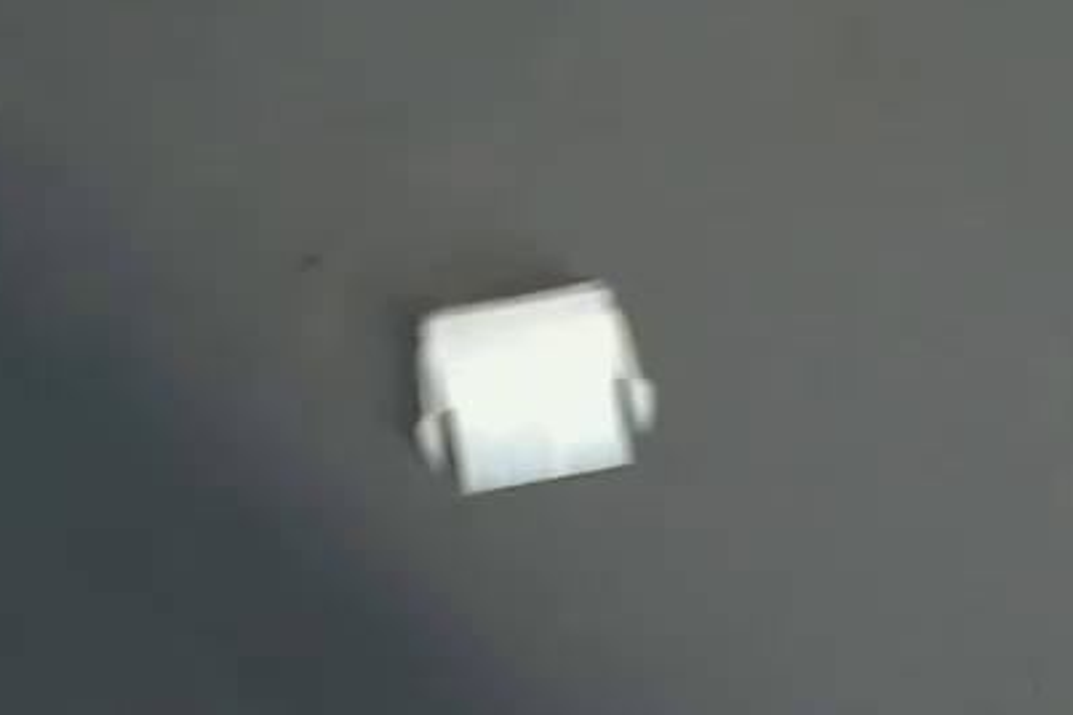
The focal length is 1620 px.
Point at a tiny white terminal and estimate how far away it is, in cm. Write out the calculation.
Location: (529, 388)
Endpoints: (418, 408), (641, 368)
Span in the image = sqrt((641 - 418)^2 + (408 - 368)^2) = 227 px
Physical span: about 3.0 cm
Distance from the camera = focal length * physical span / span in the image = 1620 * 3.0 / 227 = 21.4 cm
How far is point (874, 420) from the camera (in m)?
0.231
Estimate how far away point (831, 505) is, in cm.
23.2
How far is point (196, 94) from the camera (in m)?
0.209
